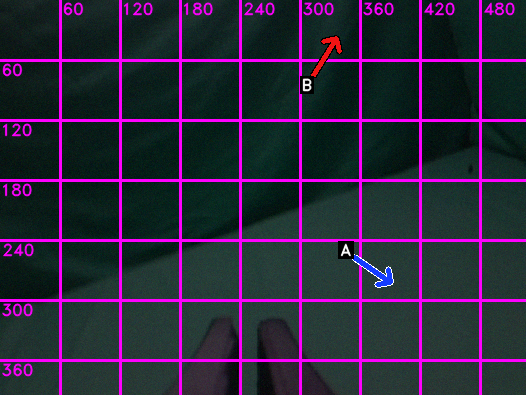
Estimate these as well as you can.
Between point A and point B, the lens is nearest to point A.
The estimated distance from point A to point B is 328 millimeters.
